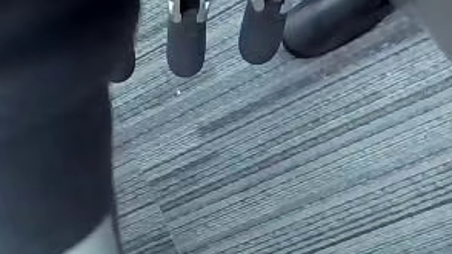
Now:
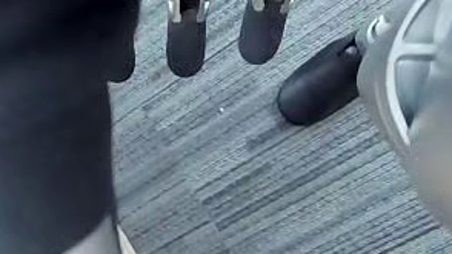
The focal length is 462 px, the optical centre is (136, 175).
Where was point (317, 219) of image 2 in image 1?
[257, 211]
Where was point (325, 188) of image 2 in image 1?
[267, 182]
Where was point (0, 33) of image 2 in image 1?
on the gripper
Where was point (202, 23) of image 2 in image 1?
on the gripper
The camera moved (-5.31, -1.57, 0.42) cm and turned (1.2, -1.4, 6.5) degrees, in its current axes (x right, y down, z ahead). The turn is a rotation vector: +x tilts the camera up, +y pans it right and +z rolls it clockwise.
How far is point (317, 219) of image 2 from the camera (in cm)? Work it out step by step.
Match in image 1: (257, 211)
Lens distortion: small
Without the rotation = (257, 211) rotated by (-1.2, 1.4, -6.5) degrees = (273, 206)
Shift in x = 273 - 317 = -44 px
Pixels from centre = 273 - 136 = 137 px
Depth = (focal length × move right - pixels from centre × move ahead) / shift = (462 × (-5.31) - 137 × 0.42) / (-44) = (-2453.22 - 57.54) / (-44) = -2510.76 / (-44) = 57.1 cm
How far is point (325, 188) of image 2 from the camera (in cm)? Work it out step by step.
Match in image 1: (267, 182)
Lens distortion: small
Without the rotation = (267, 182) rotated by (-1.2, 1.4, -6.5) degrees = (280, 176)
Shift in x = 280 - 325 = -45 px
Pixels from centre = 280 - 136 = 144 px
Depth = (focal length × move right - pixels from centre × move ahead) / shift = (462 × (-5.31) - 144 × 0.42) / (-45) = (-2453.22 - 60.48) / (-45) = -2513.7 / (-45) = 55.9 cm
